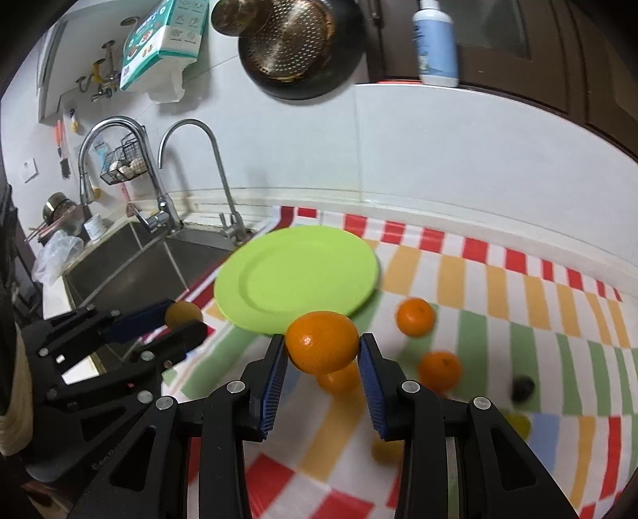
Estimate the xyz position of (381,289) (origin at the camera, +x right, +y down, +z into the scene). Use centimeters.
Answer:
(7.3, 1.8, 30.1)

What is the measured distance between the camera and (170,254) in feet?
1.597

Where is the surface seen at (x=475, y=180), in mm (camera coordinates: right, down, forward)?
(228, -141, 297)

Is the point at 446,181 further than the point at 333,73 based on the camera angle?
Yes

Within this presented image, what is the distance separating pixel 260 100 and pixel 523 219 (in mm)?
496

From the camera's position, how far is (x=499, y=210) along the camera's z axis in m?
0.302

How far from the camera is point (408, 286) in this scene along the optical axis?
0.300 metres

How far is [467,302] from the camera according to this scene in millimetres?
264

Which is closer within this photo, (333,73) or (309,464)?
(309,464)

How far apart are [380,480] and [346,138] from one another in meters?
0.432

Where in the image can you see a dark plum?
(523, 388)

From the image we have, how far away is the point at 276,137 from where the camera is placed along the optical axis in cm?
39.8

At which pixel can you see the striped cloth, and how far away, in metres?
(518, 319), 0.228 metres

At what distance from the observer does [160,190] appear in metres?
0.503

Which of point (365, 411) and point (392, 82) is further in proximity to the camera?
point (392, 82)

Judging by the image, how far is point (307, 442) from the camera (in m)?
0.169

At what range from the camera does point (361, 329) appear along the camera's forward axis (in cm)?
25.7

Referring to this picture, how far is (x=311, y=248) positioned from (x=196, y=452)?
0.313 meters

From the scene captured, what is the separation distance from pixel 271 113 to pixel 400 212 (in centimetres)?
28.9
